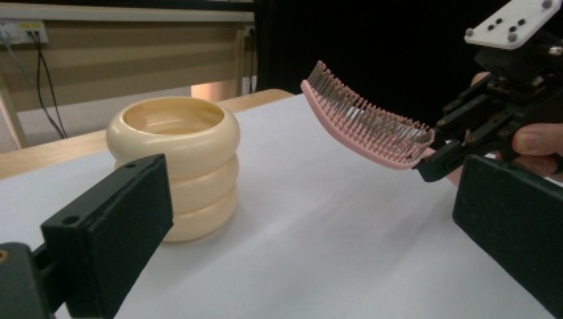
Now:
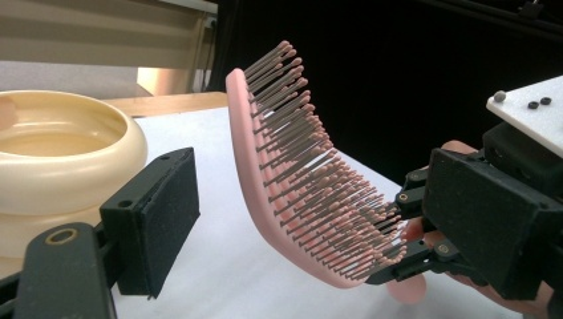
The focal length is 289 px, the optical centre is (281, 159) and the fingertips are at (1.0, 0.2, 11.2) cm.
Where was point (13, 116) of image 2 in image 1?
[144, 119]
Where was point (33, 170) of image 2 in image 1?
[168, 146]
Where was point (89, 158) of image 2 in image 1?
[200, 136]
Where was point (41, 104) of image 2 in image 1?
[160, 108]
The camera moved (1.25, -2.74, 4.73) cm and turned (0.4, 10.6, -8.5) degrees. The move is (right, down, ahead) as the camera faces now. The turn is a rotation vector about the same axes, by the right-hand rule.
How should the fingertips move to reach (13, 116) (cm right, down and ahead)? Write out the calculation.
Match in image 1: (144, 119)
Lens distortion: small
Without the rotation = (144, 119) rotated by (-0.4, -10.6, 8.5) degrees = (80, 90)
Parallax in x = 80 - 13 = 67 px
Pixels from centre = 80 - 281 = -201 px
Depth = (focal length * move right - pixels from centre * move ahead) / parallax = (289 * 1.25 - (-201) * 4.73) / 67 = (361.25 - (-950.73)) / 67 = 1311.98 / 67 = 19.6 cm
Right of the camera = (x - centre x) * depth / focal length = (13 - 281) * 19.6 / 289 = -18.2 cm
Down from the camera = (y - centre y) * depth / focal length = (116 - 159) * 19.6 / 289 = -2.9 cm
From the fingertips = (right, down, depth) - fingertips = (-18.2, -2.9, 19.6) - (1.0, 0.2, 11.2) = (-19.2, -3.1, 8.4) cm
Would the fingertips close on that exact spot? no
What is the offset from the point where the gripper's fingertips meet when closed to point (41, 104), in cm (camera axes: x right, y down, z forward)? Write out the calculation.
Match in image 1: (160, 108)
Lens distortion: small
Without the rotation = (160, 108) rotated by (-0.4, -10.6, 8.5) degrees = (102, 82)
Parallax in x = 102 - 41 = 61 px
Pixels from centre = 102 - 281 = -179 px
Depth = (focal length * move right - pixels from centre * move ahead) / parallax = (289 * 1.25 - (-179) * 4.73) / 61 = (361.25 - (-846.67)) / 61 = 1207.92 / 61 = 19.8 cm
Right of the camera ≈ -16.6 cm
Down from the camera ≈ -3.8 cm
From the fingertips = (right, down, depth) - fingertips = (-16.6, -3.8, 19.8) - (1.0, 0.2, 11.2) = (-17.6, -4.0, 8.6) cm
Would the fingertips close on that exact spot? no
